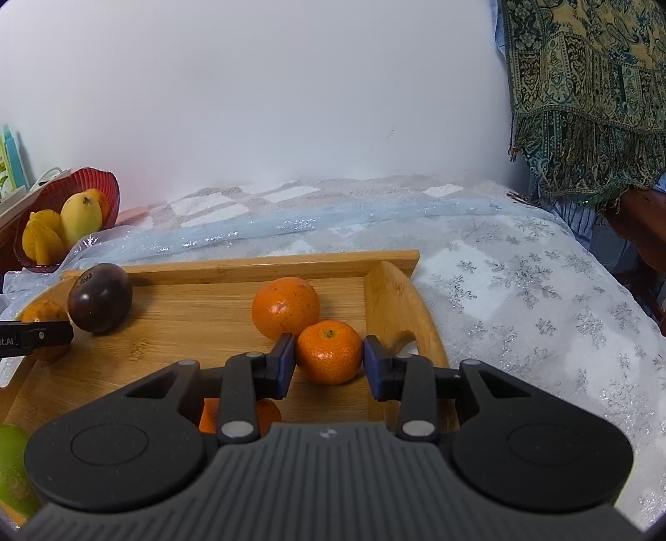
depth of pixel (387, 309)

190 mm

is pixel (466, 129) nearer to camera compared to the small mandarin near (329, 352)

no

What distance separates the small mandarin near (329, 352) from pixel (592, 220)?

546 mm

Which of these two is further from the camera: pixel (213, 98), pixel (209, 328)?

pixel (213, 98)

